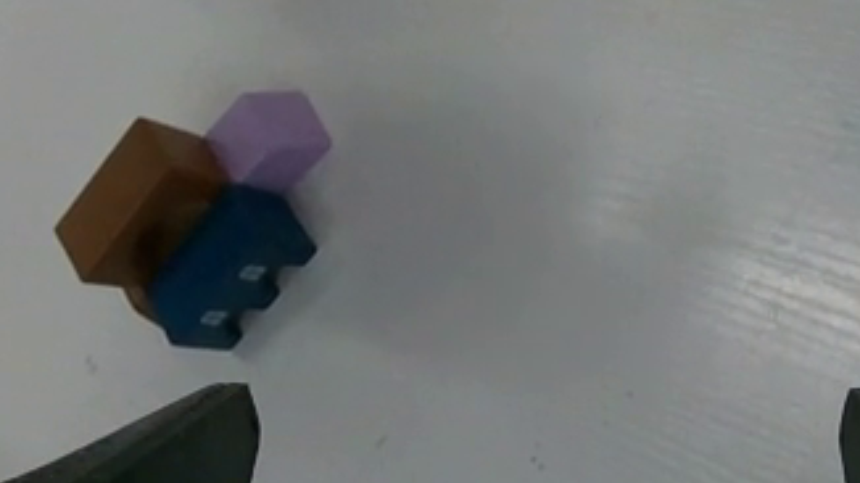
**Question:** As the image shows it, is the pale purple block seen at <273, 135> left or right of the brown block seen at <141, 204>?
**Answer:** Right.

**Question:** Where the brown block seen at <141, 204> currently is, that's where the notched blue block seen at <230, 265> should go; what's the move in the camera's left/right, up/down and forward/back directions? Use cm. Round it.
**Answer:** Left: 3 centimeters, up: 2 centimeters, back: 1 centimeter.

**Question:** In this photo, which way must the notched blue block seen at <230, 265> travel vertically to reach the pale purple block seen at <273, 135>: up or down?
**Answer:** Up.

**Question:** Does the pale purple block seen at <273, 135> span less than 7 centimeters in width?
**Answer:** Yes.

**Question:** Is the notched blue block seen at <230, 265> skinnier than 1.7 centimeters?
**Answer:** No.

